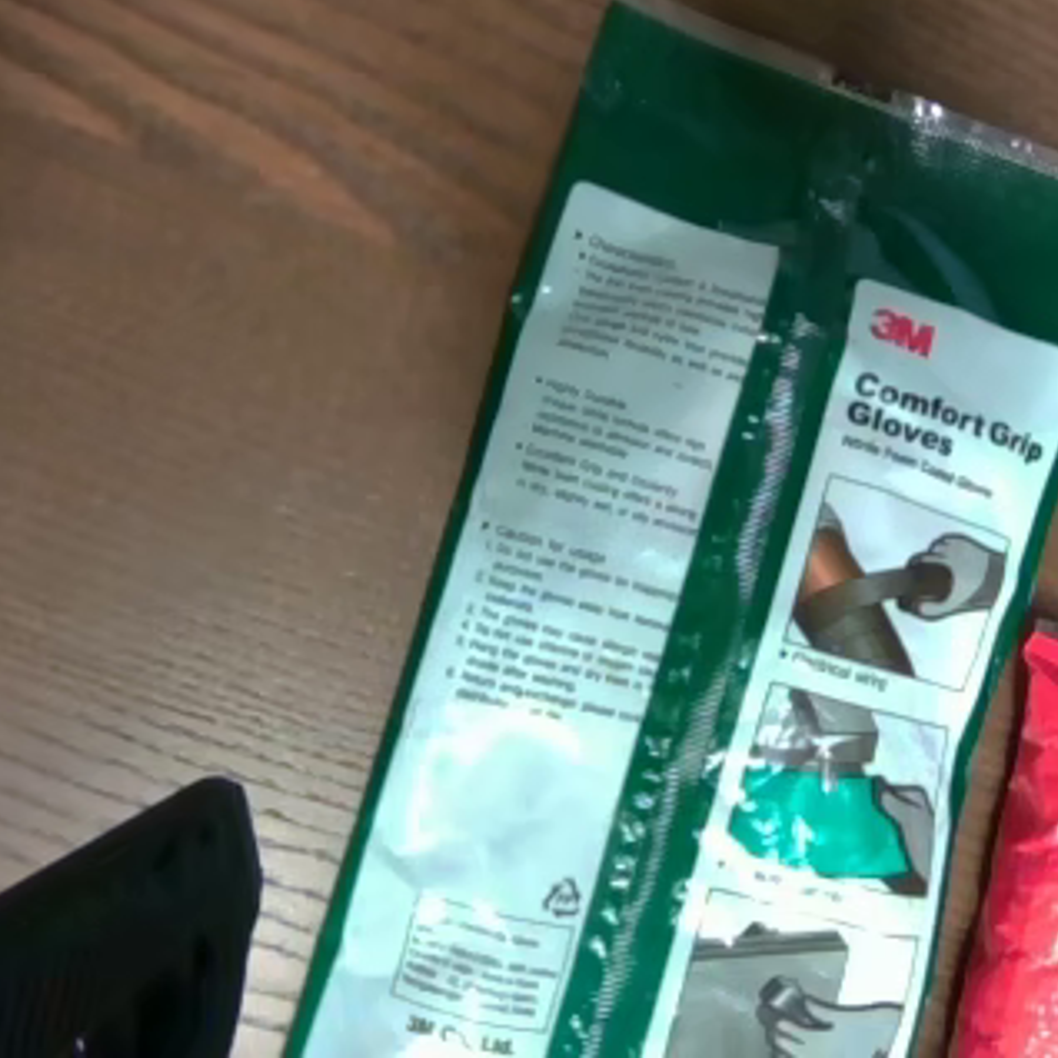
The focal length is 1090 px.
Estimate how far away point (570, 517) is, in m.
0.236
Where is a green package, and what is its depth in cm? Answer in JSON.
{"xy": [813, 297], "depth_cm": 24.7}
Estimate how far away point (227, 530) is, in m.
0.235
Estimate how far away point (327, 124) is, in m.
0.243
